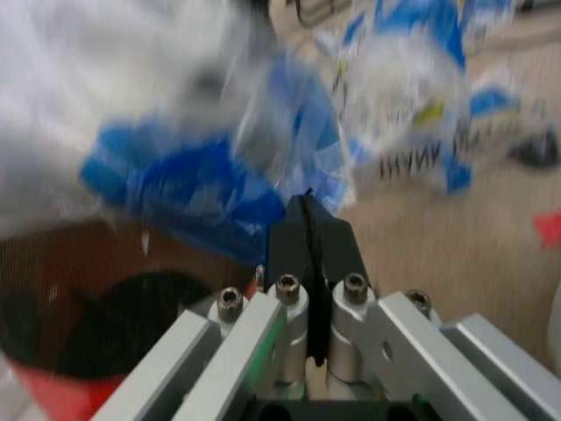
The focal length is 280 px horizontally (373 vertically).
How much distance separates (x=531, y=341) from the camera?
0.34 meters

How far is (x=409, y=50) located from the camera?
1.475 feet

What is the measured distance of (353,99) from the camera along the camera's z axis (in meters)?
0.50

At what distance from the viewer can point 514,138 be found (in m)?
0.54
